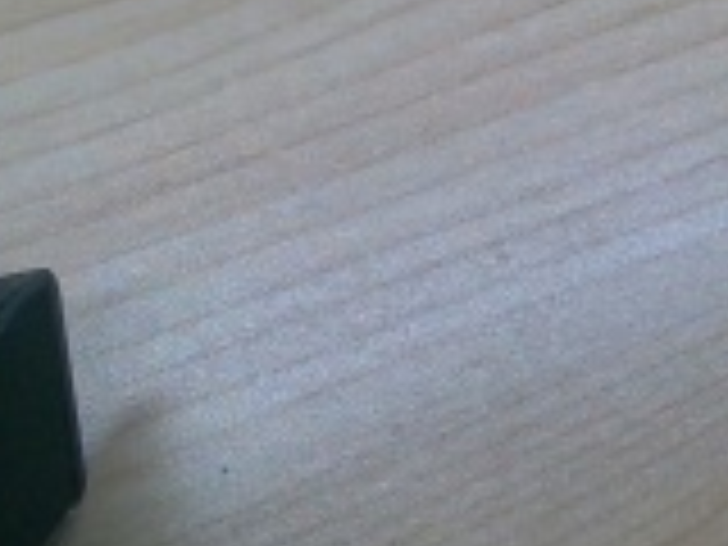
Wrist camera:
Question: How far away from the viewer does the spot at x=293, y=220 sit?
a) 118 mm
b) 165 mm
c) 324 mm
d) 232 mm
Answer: a)

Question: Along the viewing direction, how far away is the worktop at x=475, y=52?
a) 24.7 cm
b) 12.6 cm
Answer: b)

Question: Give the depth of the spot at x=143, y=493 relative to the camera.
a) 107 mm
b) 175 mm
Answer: a)

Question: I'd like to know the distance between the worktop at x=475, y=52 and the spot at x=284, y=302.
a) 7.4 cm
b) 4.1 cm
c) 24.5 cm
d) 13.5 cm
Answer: b)

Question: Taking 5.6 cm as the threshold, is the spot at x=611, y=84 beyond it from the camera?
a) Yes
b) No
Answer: a)

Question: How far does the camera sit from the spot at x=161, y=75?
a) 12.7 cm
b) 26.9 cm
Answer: a)

